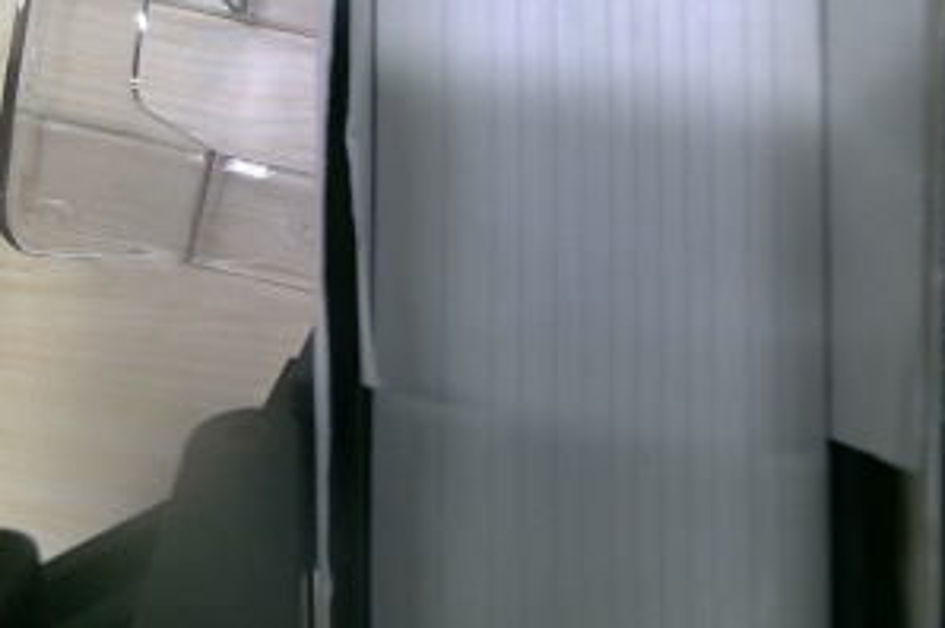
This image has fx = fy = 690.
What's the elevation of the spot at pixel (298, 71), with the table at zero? Its height is 0.0 centimeters.
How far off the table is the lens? It's 27.9 centimeters up.
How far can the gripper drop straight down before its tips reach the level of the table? I'd estimate 16.7 centimeters.
